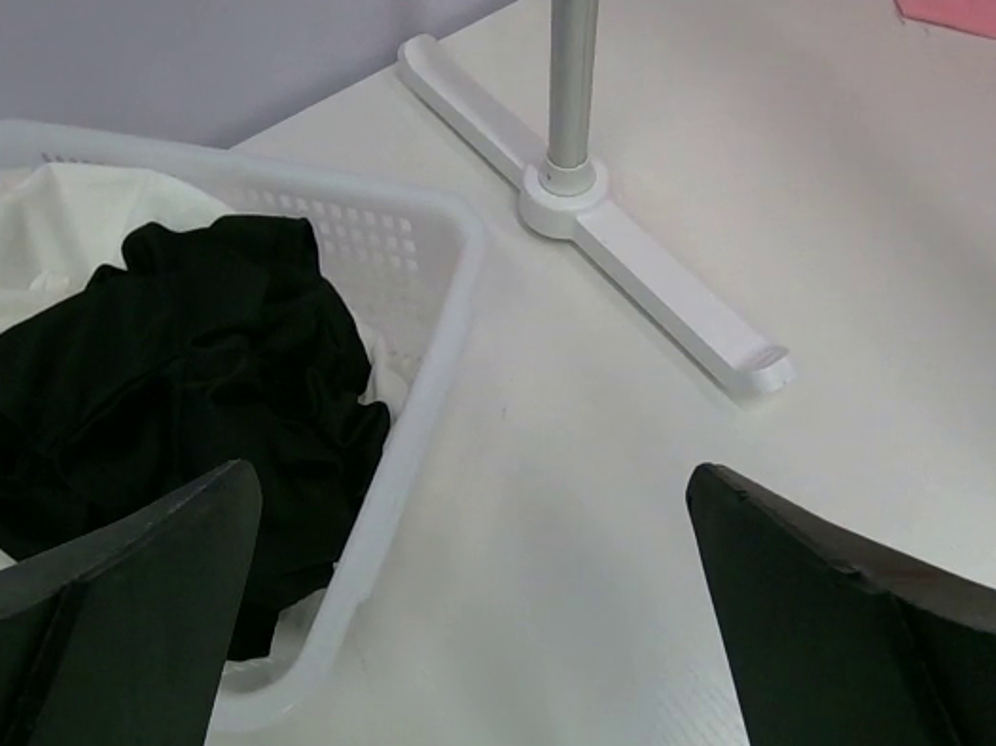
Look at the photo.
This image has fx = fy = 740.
To line up with the gripper, should the black garment at (x=211, y=355) travel right or left across the picture?
A: left
B: right
Answer: B
Given the location of the white basket at (x=400, y=247), what camera-frame translation (left/right, up/down, forward/back) would bring the black garment at (x=211, y=355) to it?
A: right: 2.8 inches, up: 2.5 inches, forward: 3.3 inches
B: right: 2.8 inches, down: 2.5 inches, forward: 3.3 inches
C: left: 2.8 inches, up: 2.5 inches, forward: 3.3 inches
D: left: 2.8 inches, down: 2.5 inches, forward: 3.3 inches
Answer: A
